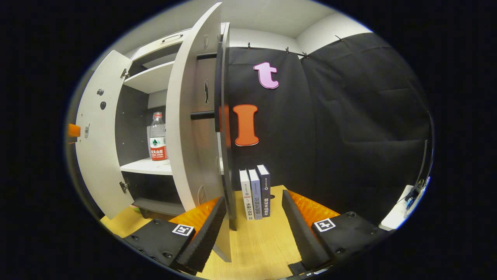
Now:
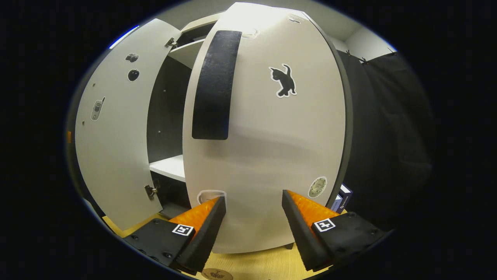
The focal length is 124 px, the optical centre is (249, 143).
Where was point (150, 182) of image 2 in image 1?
[122, 180]
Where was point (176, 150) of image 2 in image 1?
[136, 155]
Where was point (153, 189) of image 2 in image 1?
[125, 184]
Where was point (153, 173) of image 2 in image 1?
[124, 172]
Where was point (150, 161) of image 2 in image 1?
[120, 164]
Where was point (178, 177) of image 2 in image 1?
[136, 169]
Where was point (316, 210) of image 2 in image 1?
on the gripper
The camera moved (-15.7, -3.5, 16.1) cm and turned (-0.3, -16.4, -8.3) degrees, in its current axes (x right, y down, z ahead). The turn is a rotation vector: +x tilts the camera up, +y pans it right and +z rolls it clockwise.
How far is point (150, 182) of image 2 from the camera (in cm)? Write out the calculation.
In image 1: (122, 180)
Lens distortion: too large to triangulate
Depth by eye ≈ 27.6 cm
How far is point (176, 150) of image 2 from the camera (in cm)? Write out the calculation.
In image 1: (136, 155)
Lens distortion: too large to triangulate
Depth by eye ≈ 42.9 cm
